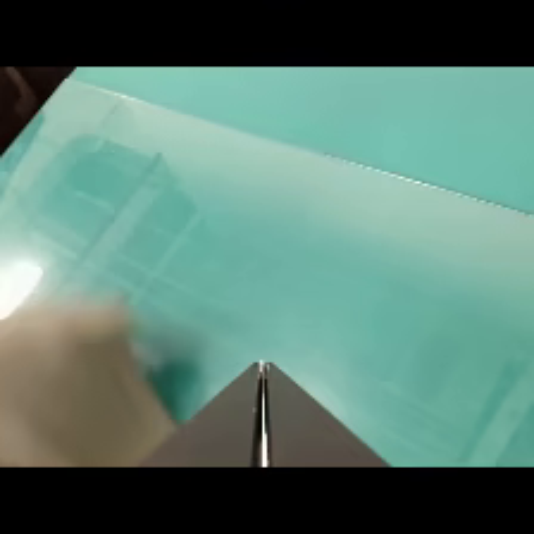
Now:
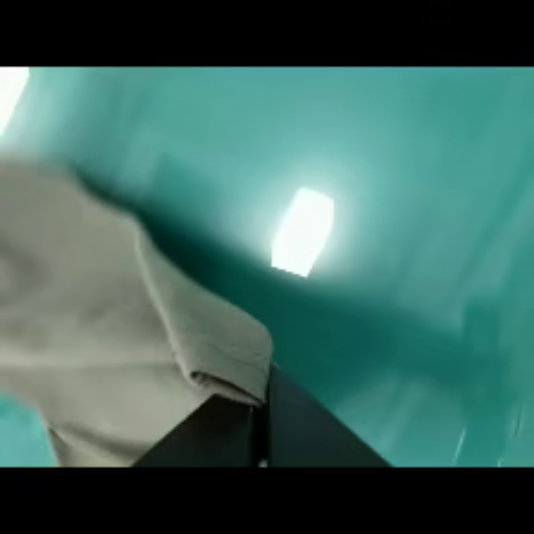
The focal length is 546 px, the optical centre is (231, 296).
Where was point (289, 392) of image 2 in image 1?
on the gripper
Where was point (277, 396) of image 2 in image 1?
on the gripper
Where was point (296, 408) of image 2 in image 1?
on the gripper
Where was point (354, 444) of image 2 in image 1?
on the gripper
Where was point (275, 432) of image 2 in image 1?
on the gripper
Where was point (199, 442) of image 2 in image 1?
on the gripper
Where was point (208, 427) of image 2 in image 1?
on the gripper
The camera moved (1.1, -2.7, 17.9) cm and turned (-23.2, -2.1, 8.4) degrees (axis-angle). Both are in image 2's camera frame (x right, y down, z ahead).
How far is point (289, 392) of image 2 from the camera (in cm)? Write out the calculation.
Same point in image 1: it moves with the camera, so can't triangulate
Estimated depth ≈ 14.2 cm
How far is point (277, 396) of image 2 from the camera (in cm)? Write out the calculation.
Same point in image 1: it moves with the camera, so can't triangulate
Estimated depth ≈ 14.0 cm
